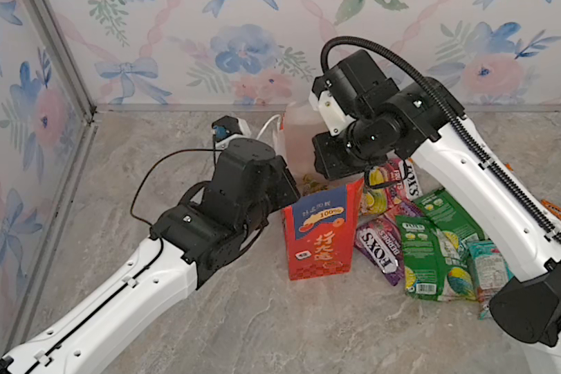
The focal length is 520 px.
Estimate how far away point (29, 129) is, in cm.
103.0
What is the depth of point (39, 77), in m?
1.073
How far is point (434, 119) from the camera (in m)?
0.552
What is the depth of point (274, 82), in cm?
121.2
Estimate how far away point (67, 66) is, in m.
1.137
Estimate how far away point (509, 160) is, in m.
1.137
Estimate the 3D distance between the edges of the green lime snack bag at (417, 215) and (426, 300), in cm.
16.3
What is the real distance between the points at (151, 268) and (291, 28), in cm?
72.3
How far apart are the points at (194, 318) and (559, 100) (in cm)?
98.5
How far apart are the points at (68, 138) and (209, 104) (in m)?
0.337
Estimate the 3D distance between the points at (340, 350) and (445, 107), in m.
0.498
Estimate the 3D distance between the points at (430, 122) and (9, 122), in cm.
79.9
